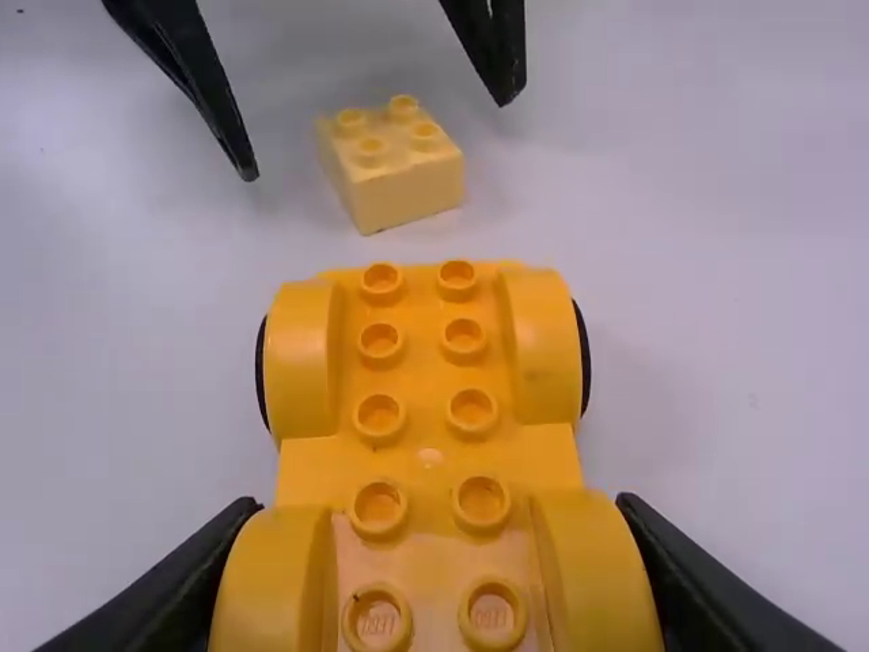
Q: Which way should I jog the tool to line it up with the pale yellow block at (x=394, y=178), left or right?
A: Left
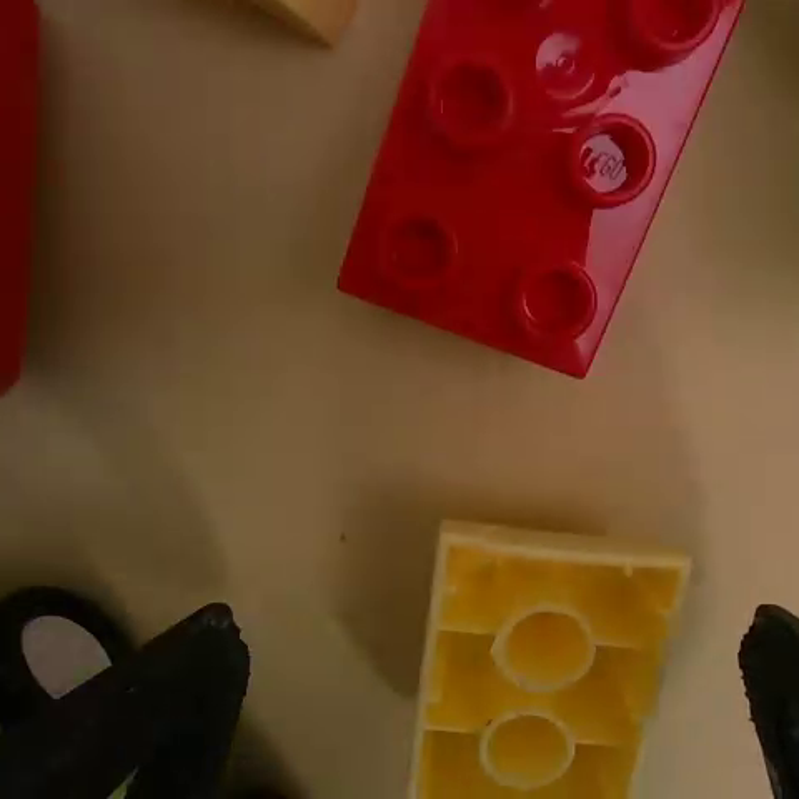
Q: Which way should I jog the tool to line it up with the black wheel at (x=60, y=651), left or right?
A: Left
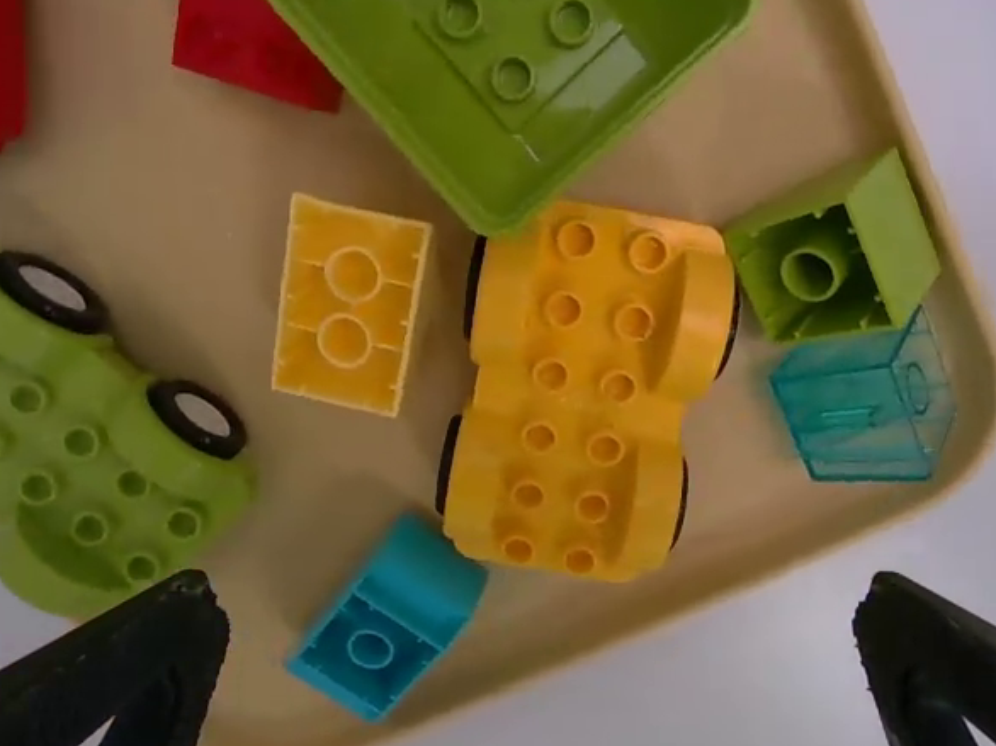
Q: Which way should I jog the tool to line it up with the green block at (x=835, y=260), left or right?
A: Right
